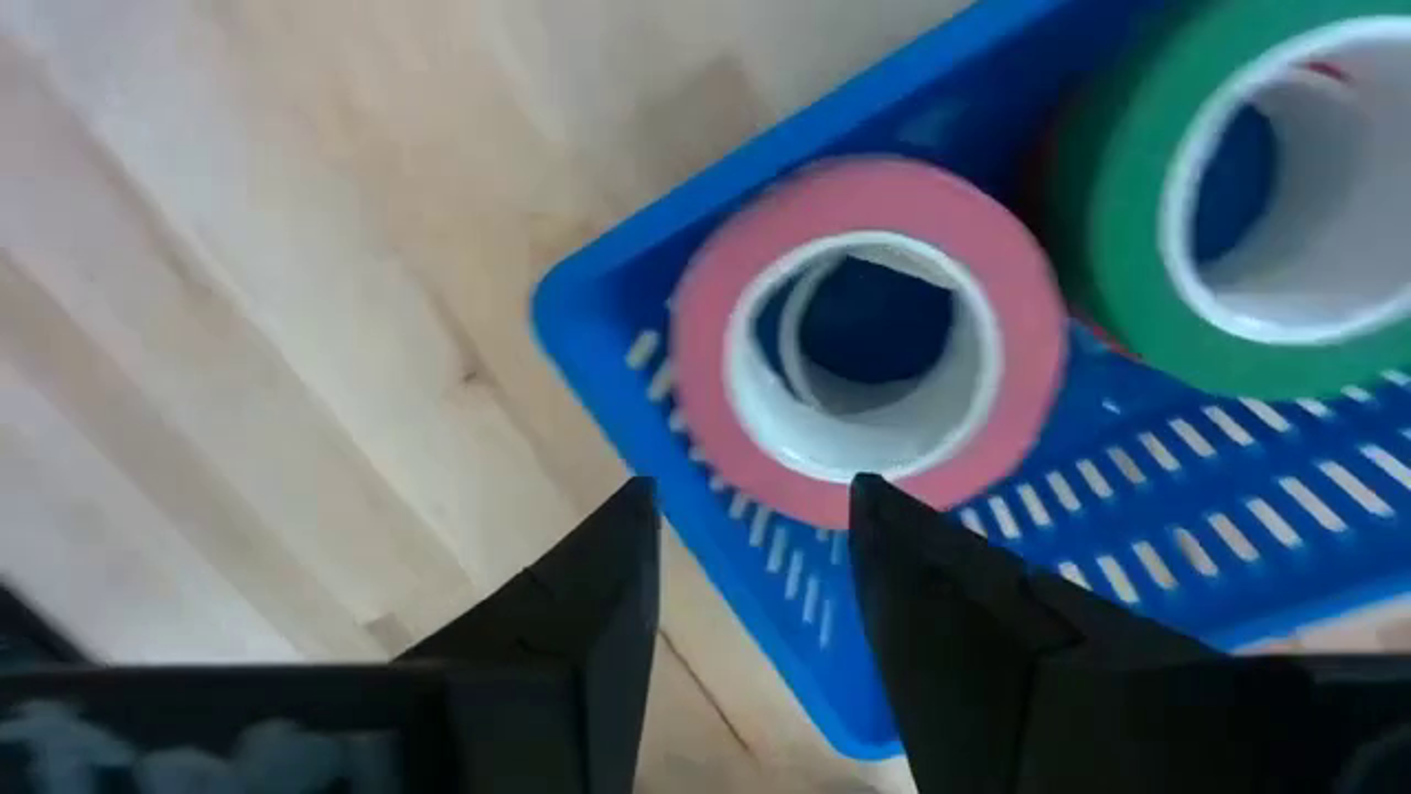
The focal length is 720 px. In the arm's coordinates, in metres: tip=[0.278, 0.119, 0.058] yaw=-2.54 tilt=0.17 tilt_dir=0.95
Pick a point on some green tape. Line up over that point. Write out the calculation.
Green tape: at (1125, 129)
Going straight down, the gripper lands at: (778, 452)
Gap right in the image ~ 0.045 m
Gap up in the image ~ 0.055 m
Image right, in the arm's axes = (cos(yaw), sin(yaw)) = (cos(-2.54), sin(-2.54)) = (-0.824, -0.566)
Image up, in the arm's axes = (-sin(yaw), cos(yaw)) = (0.566, -0.824)
Move = gap right * image right + gap up * image up = 0.045 * (-0.824, -0.566) + 0.055 * (0.566, -0.824) = (-0.006, -0.071) m
Goal = tip + move = (0.278, 0.119) + (-0.006, -0.071) = (0.272, 0.048) m
Distance to move = sqrt((-0.006)**2 + (-0.071)**2) = 0.071 m
Lined up before the move (within 0.02 m)? 0.071 >= 0.02, so no
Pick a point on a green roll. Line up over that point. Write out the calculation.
Green roll: at (1271, 323)
Going straight down, the gripper lands at: (778, 452)
Gap right in the image ~ 0.074 m
Gap up in the image ~ 0.028 m
Image right, in the arm's axes = (cos(yaw), sin(yaw)) = (cos(-2.54), sin(-2.54)) = (-0.824, -0.566)
Image up, in the arm's axes = (-sin(yaw), cos(yaw)) = (0.566, -0.824)
Move = gap right * image right + gap up * image up = 0.074 * (-0.824, -0.566) + 0.028 * (0.566, -0.824) = (-0.045, -0.065) m
Goal = tip + move = (0.278, 0.119) + (-0.045, -0.065) = (0.233, 0.054) m
Distance to move = sqrt((-0.045)**2 + (-0.065)**2) = 0.079 m
Lined up before the move (within 0.02 m)? 0.079 >= 0.02, so no
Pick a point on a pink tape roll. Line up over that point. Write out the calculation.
Pink tape roll: at (938, 431)
Going straight down, the gripper lands at: (778, 452)
Gap right in the image ~ 0.028 m
Gap up in the image ~ 0.004 m
Image right, in the arm's axes = (cos(yaw), sin(yaw)) = (cos(-2.54), sin(-2.54)) = (-0.824, -0.566)
Image up, in the arm's axes = (-sin(yaw), cos(yaw)) = (0.566, -0.824)
Move = gap right * image right + gap up * image up = 0.028 * (-0.824, -0.566) + 0.004 * (0.566, -0.824) = (-0.021, -0.019) m
Goal = tip + move = (0.278, 0.119) + (-0.021, -0.019) = (0.257, 0.100) m
Distance to move = sqrt((-0.021)**2 + (-0.019)**2) = 0.028 m
Lined up before the move (within 0.02 m)? 0.028 >= 0.02, so no
